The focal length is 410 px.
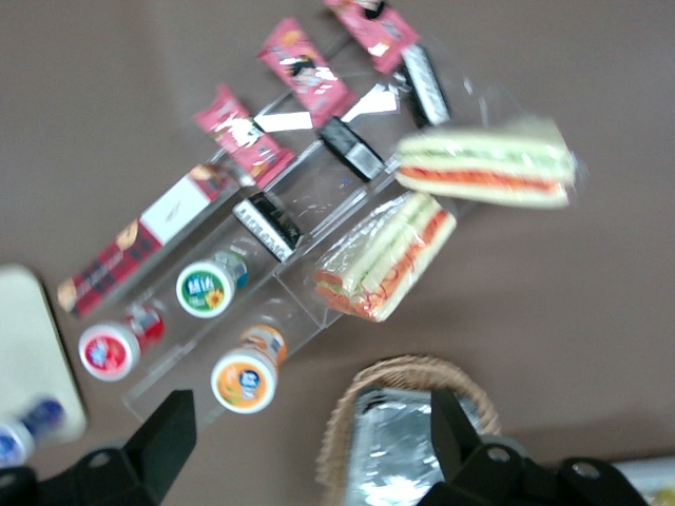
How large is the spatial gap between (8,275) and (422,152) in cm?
60.7

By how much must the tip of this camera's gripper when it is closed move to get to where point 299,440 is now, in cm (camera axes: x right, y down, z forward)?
(-5.6, 23.0, 45.9)

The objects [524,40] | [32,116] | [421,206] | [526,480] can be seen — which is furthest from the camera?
[32,116]

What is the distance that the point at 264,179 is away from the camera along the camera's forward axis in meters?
0.499

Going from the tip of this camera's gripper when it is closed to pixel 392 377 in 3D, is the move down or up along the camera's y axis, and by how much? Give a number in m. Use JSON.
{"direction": "down", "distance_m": 0.117}

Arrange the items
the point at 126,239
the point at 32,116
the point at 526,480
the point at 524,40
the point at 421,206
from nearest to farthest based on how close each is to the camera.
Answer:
the point at 526,480 → the point at 421,206 → the point at 126,239 → the point at 524,40 → the point at 32,116

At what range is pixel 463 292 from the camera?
56.7cm

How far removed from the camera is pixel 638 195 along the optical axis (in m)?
0.537

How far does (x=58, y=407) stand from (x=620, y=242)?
0.850m

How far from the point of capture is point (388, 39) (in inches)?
18.03

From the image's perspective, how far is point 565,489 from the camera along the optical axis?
0.292 feet

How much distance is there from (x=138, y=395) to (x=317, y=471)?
29.6 centimetres

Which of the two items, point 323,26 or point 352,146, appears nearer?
point 352,146

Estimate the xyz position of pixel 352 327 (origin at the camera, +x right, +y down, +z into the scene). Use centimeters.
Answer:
(1.5, 10.5, 58.0)

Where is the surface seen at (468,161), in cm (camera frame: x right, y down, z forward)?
(10.4, -7.6, 33.4)

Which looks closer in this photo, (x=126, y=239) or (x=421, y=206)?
(x=421, y=206)

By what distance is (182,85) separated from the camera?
20.99 inches

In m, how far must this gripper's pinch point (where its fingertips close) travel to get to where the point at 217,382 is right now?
0.228

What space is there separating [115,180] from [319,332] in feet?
1.159

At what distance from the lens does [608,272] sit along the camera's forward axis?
0.555 m

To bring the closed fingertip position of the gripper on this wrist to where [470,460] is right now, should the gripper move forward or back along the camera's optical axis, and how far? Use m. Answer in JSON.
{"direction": "back", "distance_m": 0.060}

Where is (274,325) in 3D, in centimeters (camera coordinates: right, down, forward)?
(-9.6, 10.2, 58.1)

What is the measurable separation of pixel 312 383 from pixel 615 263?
45.7cm

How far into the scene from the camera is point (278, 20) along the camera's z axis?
516mm

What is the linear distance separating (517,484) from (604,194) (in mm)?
565

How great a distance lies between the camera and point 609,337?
571 mm

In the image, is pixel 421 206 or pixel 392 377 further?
pixel 392 377
